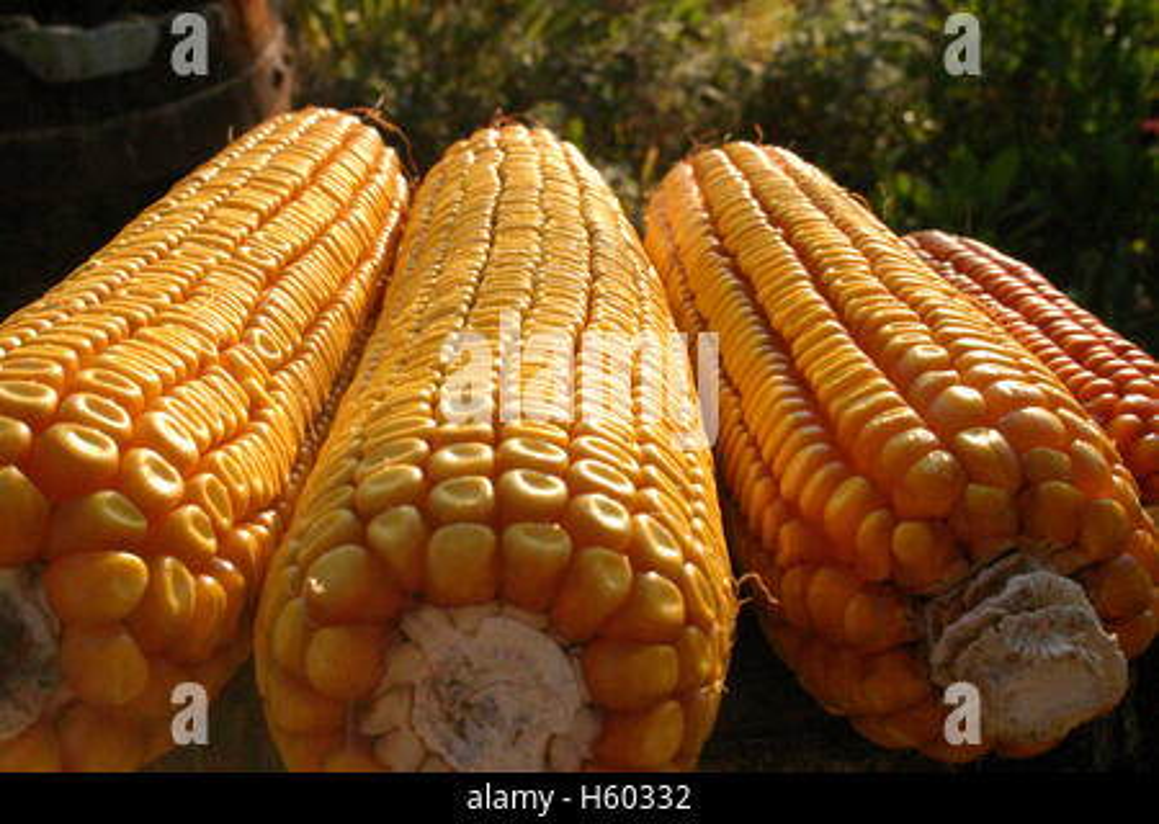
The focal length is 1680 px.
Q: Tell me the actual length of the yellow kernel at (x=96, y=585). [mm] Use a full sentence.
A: Measured along its longest side, the yellow kernel at (x=96, y=585) is about 12 millimetres.
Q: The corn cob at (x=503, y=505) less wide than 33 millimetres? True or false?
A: False
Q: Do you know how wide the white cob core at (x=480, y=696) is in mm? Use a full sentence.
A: The real width of the white cob core at (x=480, y=696) is roughly 24 millimetres.
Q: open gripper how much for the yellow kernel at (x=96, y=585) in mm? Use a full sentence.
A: The yellow kernel at (x=96, y=585) is roughly 8 millimetres across.
